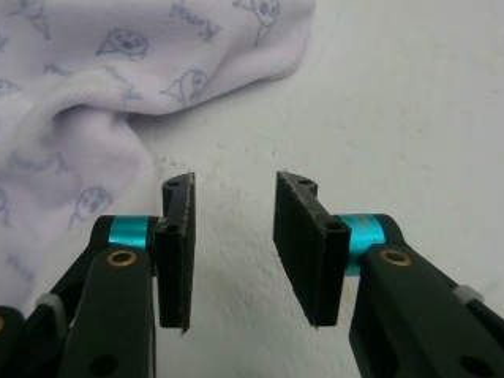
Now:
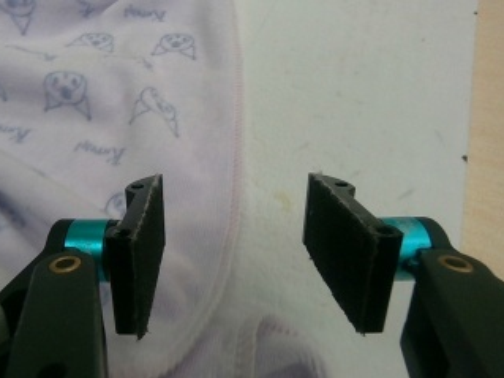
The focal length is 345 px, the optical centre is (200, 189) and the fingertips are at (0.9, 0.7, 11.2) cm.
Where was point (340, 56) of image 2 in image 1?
[401, 110]
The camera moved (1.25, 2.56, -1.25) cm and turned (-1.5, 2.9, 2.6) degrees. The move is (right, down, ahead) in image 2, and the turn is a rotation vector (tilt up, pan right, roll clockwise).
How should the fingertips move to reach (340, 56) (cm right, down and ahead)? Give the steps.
Match in image 1: (401, 110)
Lens distortion: small
Corrected for the turn = (401, 110) rotated by (1.5, -2.9, -2.6) degrees = (376, 94)
Parallax in y = 94 − 56 = 38 px
Pixels from centre = 94 − 189 = -95 px
Depth = (focal length × move down − pixels from centre × move ahead) ÷ parallax = (345 × 2.56 − (-95) × (-1.25)) ÷ 38 = (883.2 − 118.75) ÷ 38 = 764.45 ÷ 38 = 20.1 cm
Right of the camera = (x − centre x) × depth ÷ focal length = (340 − 200) × 20.1 ÷ 345 = 8.2 cm
Down from the camera = (y − centre y) × depth ÷ focal length = (56 − 189) × 20.1 ÷ 345 = -7.7 cm
Offset = (right, down, depth) − fingertips = (8.2, -7.7, 20.1) − (0.9, 0.7, 11.2) = (7.3, -8.4, 8.9) cm
Between the fingers? no
